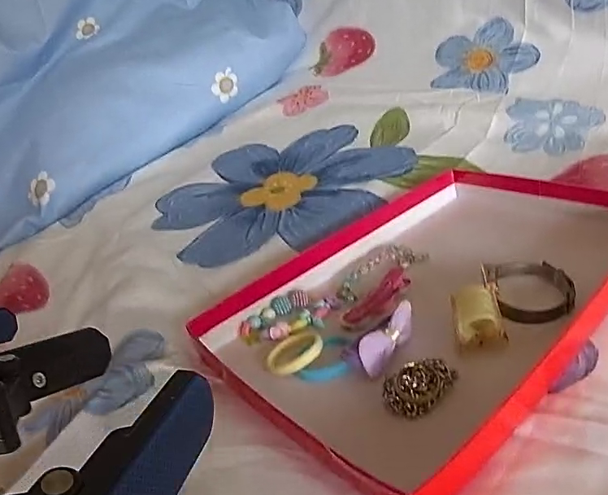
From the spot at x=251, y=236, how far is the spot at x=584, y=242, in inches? approx 12 inches
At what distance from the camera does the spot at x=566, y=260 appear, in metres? It's about 0.31 metres away.
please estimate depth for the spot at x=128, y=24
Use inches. Maybe 31 inches.
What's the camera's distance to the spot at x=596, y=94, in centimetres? Approximately 49 centimetres.
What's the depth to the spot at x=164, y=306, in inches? 15 inches, roughly.
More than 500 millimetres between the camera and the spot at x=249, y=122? Yep
